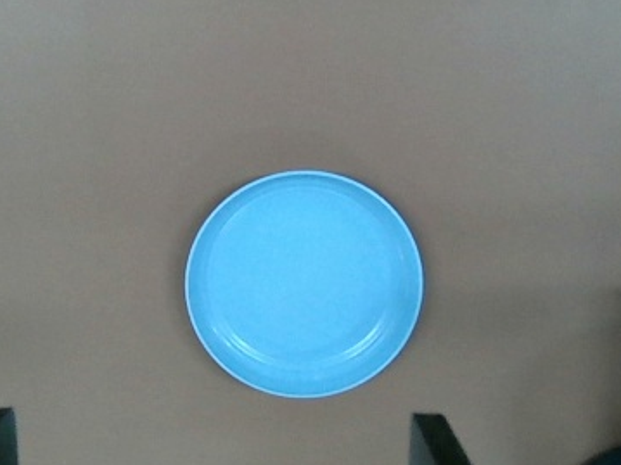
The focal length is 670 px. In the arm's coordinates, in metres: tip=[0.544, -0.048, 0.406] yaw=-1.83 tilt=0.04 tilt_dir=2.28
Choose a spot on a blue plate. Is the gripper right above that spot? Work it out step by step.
Blue plate: at (303, 268)
Going straight down, the gripper lands at: (256, 188)
Offset right in the image ≈ 0.040 m
Offset up in the image ≈ -0.071 m
Image right, in the arm's axes = (cos(yaw), sin(yaw)) = (cos(-1.83), sin(-1.83)) = (-0.256, -0.967)
Image up, in the arm's axes = (-sin(yaw), cos(yaw)) = (0.967, -0.256)
Move = offset right × image right + offset up × image up = 0.040 × (-0.256, -0.967) + (-0.071) × (0.967, -0.256) = (-0.079, -0.021) m
Goal = tip + move = (0.544, -0.048) + (-0.079, -0.021) = (0.465, -0.069) m
Distance to move = √((-0.079)² + (-0.021)²) = 0.082 m
Lined up (within 0.02 m)? 0.082 ≥ 0.02, so no
